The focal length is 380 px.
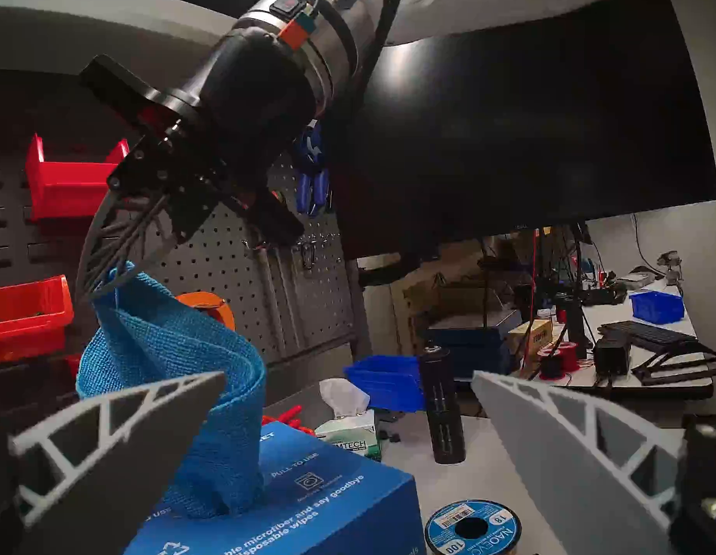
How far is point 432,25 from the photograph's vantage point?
0.792 feet

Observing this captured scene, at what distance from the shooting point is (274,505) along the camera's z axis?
0.219 metres

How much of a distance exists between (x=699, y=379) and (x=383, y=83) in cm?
87.1

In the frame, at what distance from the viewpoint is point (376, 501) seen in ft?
0.686

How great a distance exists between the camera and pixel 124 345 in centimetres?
19.2

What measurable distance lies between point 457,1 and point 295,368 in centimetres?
65.9

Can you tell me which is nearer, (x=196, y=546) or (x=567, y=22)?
(x=196, y=546)

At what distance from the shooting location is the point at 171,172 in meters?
0.181

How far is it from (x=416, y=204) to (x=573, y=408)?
23.05 inches

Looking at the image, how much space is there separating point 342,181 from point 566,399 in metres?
0.635

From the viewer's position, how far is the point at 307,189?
0.736 metres

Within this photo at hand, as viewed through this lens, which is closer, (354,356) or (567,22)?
(567,22)

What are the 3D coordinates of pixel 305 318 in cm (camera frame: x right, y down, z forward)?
(-10.5, 8.5, 77.1)

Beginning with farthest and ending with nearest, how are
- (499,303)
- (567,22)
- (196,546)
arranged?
(499,303), (567,22), (196,546)

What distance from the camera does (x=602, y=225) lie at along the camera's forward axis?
1941mm

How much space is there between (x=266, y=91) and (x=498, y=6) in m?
0.178

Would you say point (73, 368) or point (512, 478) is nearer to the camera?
point (73, 368)

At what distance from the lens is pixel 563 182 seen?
1.815 feet

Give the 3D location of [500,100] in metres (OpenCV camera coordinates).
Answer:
(0.221, -0.273, 0.562)

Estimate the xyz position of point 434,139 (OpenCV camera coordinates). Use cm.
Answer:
(12.6, -22.5, 60.8)

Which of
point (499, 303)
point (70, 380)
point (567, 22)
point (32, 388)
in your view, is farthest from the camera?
point (499, 303)

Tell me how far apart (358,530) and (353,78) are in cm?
27.0

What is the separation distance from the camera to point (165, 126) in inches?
7.14
